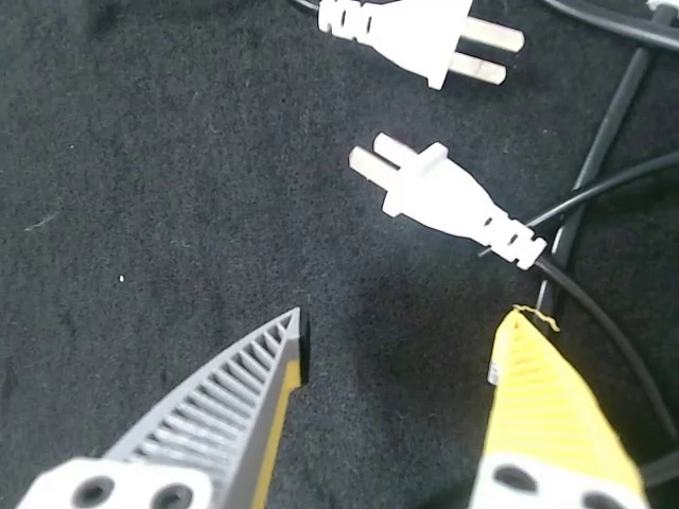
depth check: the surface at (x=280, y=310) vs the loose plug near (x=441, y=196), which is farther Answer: The surface at (x=280, y=310)
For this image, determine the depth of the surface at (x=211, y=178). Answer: Approx. 16.6 centimeters
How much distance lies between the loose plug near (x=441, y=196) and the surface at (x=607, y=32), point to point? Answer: Approx. 6.4 centimeters
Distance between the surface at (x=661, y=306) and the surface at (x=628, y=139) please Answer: Approx. 4.3 centimeters
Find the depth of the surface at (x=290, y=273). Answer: Approx. 15.2 centimeters
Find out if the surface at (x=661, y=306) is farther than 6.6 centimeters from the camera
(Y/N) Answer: Y
